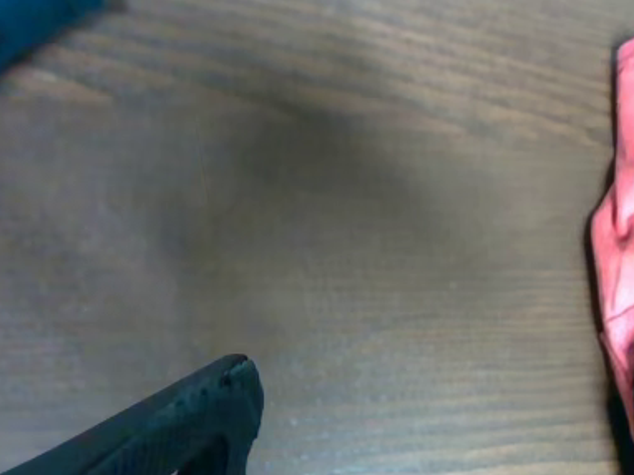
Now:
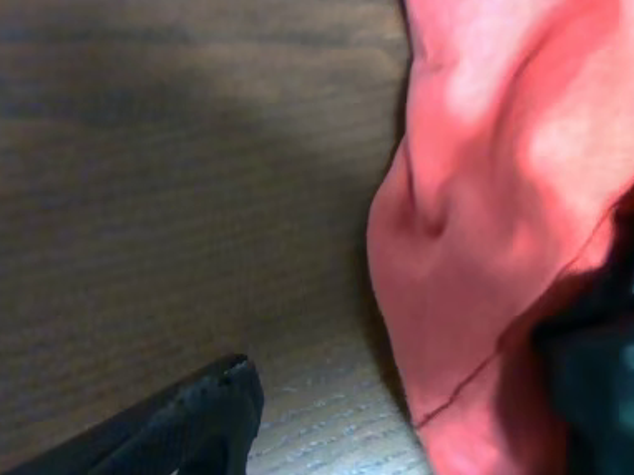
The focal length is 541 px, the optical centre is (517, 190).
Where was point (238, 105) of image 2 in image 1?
[519, 139]
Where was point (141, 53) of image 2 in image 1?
[487, 108]
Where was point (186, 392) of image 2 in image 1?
on the gripper
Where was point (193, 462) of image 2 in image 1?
on the gripper
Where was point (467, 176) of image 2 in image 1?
[615, 196]
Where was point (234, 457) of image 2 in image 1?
on the gripper
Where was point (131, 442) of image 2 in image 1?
on the gripper
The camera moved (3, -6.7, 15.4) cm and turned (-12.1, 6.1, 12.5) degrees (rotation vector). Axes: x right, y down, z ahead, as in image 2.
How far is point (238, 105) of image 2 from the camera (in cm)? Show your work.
In image 1: (519, 139)
Lens distortion: small
Without the rotation = (519, 139) rotated by (12.1, -6.1, -12.5) degrees = (436, 27)
Parallax in x = 436 - 238 = 198 px
Pixels from centre = 436 - 517 = -81 px
Depth = (focal length * move right - pixels from centre * move ahead) / parallax = (541 * 3 - (-81) * 15.4) / 198 = (1623 - (-1247.4)) / 198 = 2870.4 / 198 = 14.5 cm
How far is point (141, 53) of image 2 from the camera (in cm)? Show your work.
In image 1: (487, 108)
Lens distortion: small
Without the rotation = (487, 108) rotated by (12.1, -6.1, -12.5) degrees = (394, 0)
Parallax in x = 394 - 141 = 253 px
Pixels from centre = 394 - 517 = -123 px
Depth = (focal length * move right - pixels from centre * move ahead) / parallax = (541 * 3 - (-123) * 15.4) / 253 = (1623 - (-1894.2)) / 253 = 3517.2 / 253 = 13.9 cm
